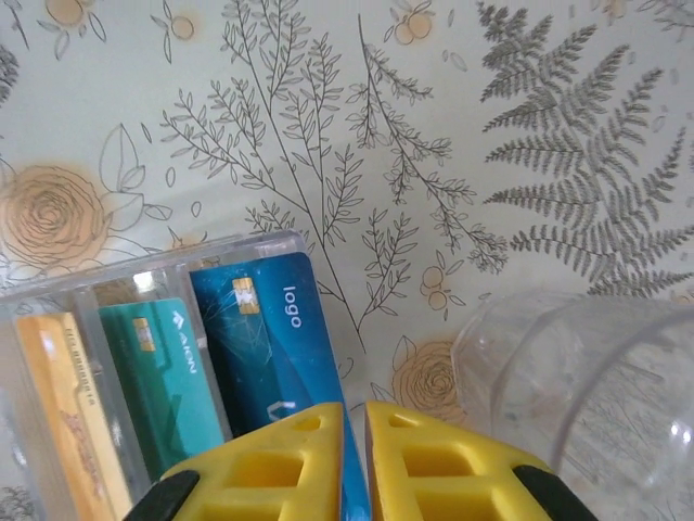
Quick one: depth of the blue credit card @ (271, 352) (centimeters)?
12.3
The teal credit card @ (150, 335): still ahead of the fingertips after they advance 6cm in the direction they face? (Y/N)
N
Is the teal credit card @ (150, 335) left or right of the robot hand?
left
